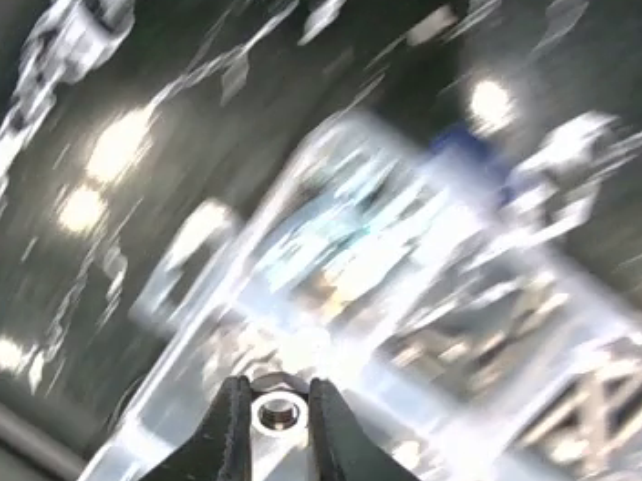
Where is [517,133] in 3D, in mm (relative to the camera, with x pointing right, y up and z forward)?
(61, 33, 228)

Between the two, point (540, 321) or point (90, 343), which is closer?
point (540, 321)

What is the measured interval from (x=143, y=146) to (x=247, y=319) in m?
0.070

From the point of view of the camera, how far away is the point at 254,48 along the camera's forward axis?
9.08 inches

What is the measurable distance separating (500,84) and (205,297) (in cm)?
11.1

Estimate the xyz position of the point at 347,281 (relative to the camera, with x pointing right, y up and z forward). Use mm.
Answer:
(9, -14, 246)

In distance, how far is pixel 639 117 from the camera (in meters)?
0.222

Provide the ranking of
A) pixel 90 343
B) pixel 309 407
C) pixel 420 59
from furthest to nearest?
pixel 90 343, pixel 420 59, pixel 309 407

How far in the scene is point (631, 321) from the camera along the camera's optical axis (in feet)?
0.785

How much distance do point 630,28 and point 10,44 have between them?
0.195 meters

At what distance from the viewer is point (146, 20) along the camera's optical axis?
0.232m

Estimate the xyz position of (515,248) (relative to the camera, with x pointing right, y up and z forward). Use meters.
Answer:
(0.063, -0.003, 0.237)

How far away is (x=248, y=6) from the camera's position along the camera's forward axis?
227 millimetres

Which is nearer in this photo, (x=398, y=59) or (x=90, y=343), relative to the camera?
(x=398, y=59)

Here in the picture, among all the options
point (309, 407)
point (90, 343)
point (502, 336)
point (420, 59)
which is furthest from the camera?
point (90, 343)

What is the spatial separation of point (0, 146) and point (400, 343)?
15.8 cm

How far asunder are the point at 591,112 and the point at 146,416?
17.6cm

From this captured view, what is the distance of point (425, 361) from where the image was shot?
0.825ft

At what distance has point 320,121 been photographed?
0.767 ft

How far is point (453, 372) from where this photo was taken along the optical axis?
25.1 centimetres

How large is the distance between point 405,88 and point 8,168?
14.2cm

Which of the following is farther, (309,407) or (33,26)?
(33,26)

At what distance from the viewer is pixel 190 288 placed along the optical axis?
21.9 cm
